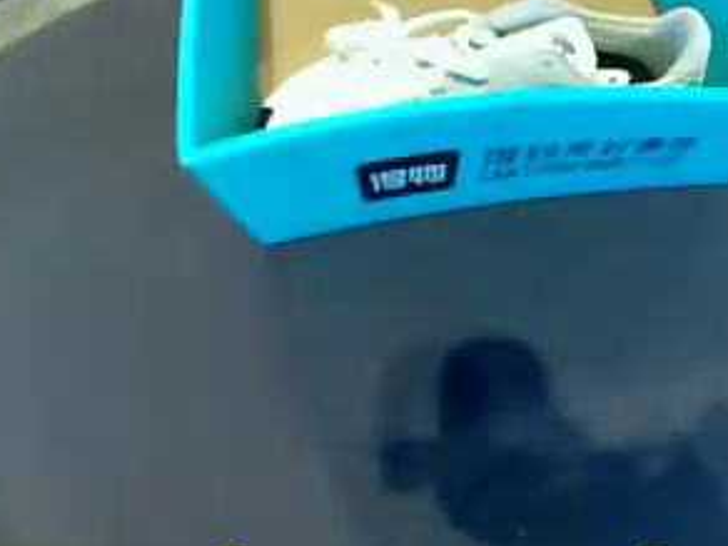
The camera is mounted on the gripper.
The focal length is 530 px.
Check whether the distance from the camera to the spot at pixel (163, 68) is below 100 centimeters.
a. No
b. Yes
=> b
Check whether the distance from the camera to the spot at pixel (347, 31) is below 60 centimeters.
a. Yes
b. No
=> a
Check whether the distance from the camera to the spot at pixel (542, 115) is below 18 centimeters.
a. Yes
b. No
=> b
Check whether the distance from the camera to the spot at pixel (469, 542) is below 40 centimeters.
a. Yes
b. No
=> a
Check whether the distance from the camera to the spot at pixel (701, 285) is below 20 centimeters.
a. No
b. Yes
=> a
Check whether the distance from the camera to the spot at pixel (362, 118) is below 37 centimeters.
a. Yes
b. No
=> a
